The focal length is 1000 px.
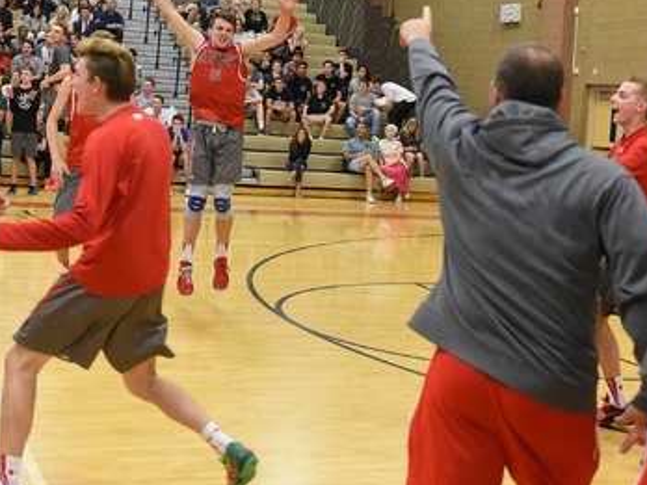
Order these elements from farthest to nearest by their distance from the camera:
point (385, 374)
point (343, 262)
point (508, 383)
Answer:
point (343, 262)
point (385, 374)
point (508, 383)

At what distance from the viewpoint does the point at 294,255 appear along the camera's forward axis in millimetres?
10212

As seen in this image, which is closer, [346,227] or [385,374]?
[385,374]

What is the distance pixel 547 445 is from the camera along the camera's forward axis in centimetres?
236

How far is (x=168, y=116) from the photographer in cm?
1621

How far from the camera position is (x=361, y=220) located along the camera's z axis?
13.9m

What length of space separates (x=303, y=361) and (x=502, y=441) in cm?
372

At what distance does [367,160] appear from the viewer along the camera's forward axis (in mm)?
17119

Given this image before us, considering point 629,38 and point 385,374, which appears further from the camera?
point 629,38

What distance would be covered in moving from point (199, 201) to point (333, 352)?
1947mm

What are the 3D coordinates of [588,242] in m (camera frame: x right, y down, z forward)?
(0.60, 0.00, 2.29)

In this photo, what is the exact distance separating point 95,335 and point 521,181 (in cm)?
181

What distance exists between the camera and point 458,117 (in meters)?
2.48

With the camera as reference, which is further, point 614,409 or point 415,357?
point 415,357

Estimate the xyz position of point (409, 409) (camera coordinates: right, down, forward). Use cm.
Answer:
(45, 86, 524)

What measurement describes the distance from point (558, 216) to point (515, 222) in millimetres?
98

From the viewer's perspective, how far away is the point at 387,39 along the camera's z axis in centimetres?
2080

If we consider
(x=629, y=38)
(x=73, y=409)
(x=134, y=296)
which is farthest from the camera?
(x=629, y=38)

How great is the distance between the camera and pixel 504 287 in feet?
7.69

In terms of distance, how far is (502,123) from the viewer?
236cm

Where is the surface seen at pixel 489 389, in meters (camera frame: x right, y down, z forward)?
(0.38, 0.34, 2.35)

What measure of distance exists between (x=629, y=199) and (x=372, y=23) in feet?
64.1

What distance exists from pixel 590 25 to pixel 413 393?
1380cm
